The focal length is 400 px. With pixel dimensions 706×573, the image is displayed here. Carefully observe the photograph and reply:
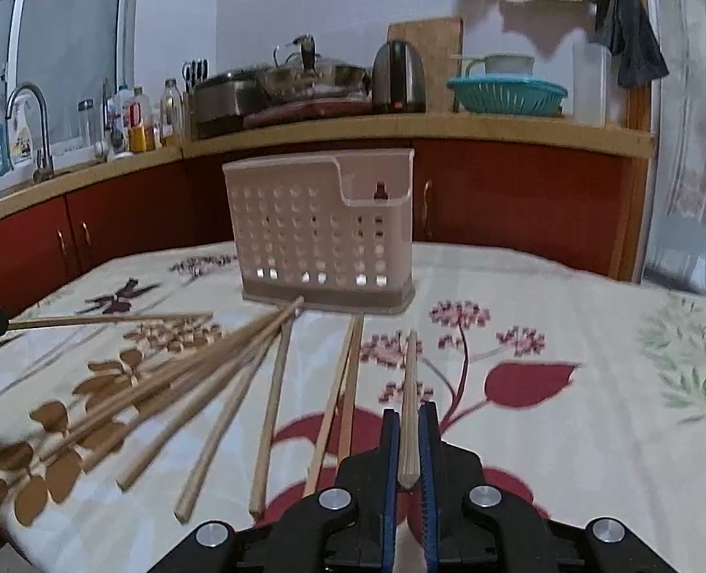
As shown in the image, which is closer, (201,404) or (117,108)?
(201,404)

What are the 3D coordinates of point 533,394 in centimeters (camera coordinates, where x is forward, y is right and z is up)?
(24.3, 12.2, -7.3)

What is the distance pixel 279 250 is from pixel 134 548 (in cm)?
29.1

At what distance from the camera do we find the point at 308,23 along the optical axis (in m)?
1.30

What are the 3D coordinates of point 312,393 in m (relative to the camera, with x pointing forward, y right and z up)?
(0.270, -0.029, -0.074)

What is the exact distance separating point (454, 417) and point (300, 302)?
0.20 meters

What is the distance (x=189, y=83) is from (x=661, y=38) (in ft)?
5.40

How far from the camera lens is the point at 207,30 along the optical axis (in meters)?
1.53

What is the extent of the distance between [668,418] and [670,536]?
0.10 meters

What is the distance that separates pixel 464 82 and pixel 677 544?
97.7 centimetres

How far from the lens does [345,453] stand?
8.28 inches

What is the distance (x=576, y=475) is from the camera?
0.566 feet

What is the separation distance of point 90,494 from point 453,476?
23.2cm

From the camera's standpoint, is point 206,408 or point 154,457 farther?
point 206,408

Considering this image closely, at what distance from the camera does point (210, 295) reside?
454mm

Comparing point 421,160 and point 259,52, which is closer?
point 421,160

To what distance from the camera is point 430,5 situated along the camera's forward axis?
1.03 meters

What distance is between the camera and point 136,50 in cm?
128.3

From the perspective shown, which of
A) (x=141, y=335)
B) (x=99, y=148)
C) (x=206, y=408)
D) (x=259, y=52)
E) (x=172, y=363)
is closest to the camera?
(x=206, y=408)

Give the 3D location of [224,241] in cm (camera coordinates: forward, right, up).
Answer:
(107.5, -36.4, 12.9)

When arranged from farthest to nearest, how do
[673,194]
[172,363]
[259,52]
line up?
[259,52] → [673,194] → [172,363]

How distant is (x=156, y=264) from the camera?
605 mm

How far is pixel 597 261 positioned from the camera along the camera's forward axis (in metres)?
0.56
